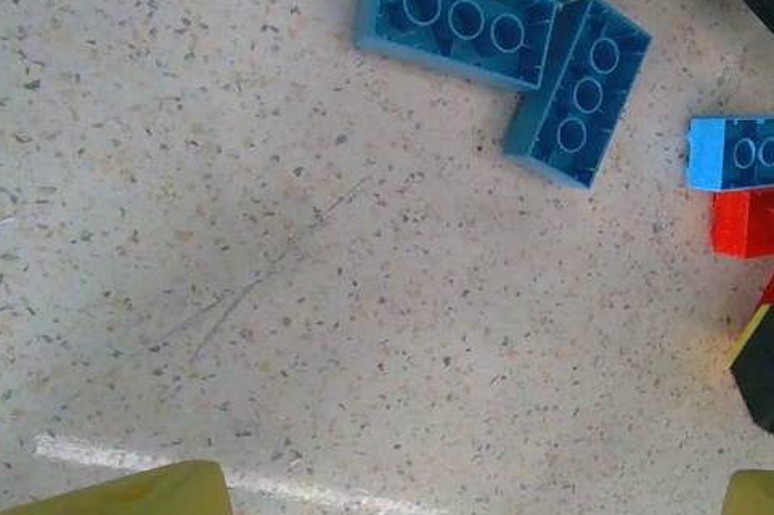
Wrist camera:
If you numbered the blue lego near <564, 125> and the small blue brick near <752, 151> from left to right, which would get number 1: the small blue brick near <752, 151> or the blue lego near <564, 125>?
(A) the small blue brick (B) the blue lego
(B)

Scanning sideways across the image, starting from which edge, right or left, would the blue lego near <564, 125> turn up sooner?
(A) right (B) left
(A)

